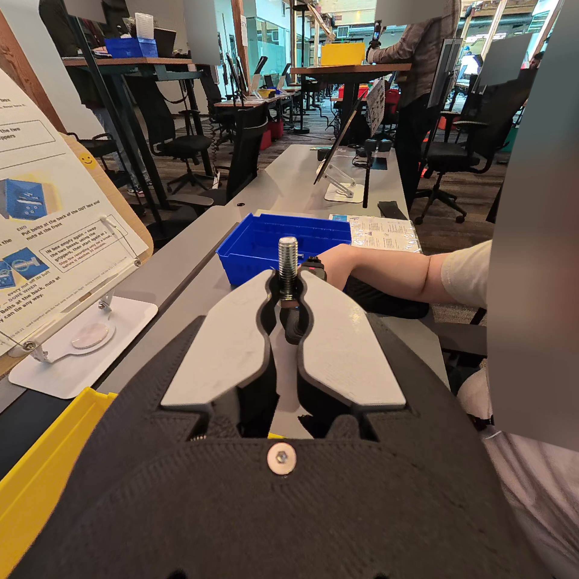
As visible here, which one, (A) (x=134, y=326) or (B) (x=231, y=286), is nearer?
(A) (x=134, y=326)

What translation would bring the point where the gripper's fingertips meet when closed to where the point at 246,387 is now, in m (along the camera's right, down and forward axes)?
(-0.012, 0.036, -0.076)

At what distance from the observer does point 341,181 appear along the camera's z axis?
1250 mm

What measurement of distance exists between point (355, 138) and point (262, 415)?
14.623 ft

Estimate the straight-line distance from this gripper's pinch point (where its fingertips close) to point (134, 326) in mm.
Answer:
499

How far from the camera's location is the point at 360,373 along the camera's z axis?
0.07 m

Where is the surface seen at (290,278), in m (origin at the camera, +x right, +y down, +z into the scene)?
(0.001, -0.006, 0.127)

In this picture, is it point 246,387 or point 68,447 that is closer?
point 246,387

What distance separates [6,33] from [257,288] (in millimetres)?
3305

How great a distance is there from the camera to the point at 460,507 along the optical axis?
0.04 meters

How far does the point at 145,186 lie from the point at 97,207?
5.979ft

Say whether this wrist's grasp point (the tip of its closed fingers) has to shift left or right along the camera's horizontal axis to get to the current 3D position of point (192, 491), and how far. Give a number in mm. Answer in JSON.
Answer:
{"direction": "left", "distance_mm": 18}

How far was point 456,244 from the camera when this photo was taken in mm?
2032

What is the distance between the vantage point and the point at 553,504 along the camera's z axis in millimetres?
298

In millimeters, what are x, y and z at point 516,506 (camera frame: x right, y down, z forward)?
(318, 304, 340)

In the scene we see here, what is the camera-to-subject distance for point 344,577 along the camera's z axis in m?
0.04

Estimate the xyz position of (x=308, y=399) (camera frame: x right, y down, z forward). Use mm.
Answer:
(6, 33, 73)

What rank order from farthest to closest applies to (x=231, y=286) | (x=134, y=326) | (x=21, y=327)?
(x=231, y=286), (x=134, y=326), (x=21, y=327)

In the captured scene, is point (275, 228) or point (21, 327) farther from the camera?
point (275, 228)

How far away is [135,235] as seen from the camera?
18.25 inches

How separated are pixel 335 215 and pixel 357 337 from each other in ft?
2.90

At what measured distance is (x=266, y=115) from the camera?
4.445ft

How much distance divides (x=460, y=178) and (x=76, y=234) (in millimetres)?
4018

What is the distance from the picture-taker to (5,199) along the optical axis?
0.32 m

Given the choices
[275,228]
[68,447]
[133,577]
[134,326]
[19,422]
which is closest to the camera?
[133,577]

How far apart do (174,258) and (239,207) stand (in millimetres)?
385

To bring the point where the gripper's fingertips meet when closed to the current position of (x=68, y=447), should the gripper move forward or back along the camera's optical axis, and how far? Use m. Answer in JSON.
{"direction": "forward", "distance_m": 0.147}
